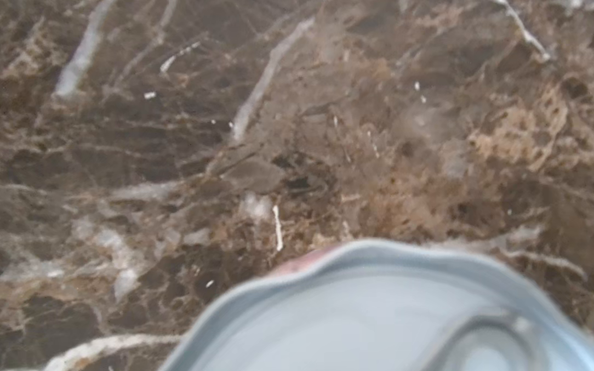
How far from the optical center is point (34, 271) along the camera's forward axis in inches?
4.57

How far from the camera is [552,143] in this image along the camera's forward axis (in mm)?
105

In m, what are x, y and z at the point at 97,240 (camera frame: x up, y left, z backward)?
(-0.016, 0.058, -0.115)

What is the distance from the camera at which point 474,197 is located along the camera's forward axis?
0.346 feet

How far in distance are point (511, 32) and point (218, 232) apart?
0.343 ft

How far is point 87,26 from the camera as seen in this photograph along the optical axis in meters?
0.124

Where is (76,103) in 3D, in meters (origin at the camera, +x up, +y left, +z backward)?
(0.022, 0.065, -0.122)

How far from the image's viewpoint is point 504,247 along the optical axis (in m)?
0.102

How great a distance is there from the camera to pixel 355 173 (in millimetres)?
110

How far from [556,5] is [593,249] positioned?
0.230ft

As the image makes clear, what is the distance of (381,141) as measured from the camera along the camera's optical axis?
4.35 inches

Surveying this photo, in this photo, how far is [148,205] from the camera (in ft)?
0.378

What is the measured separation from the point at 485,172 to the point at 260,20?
0.080 meters

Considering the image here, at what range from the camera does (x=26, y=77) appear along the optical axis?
4.89 inches

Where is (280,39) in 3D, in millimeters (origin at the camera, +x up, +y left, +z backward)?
(40, 4, -118)

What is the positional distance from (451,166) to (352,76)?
0.128ft

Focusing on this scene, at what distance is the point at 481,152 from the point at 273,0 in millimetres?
76
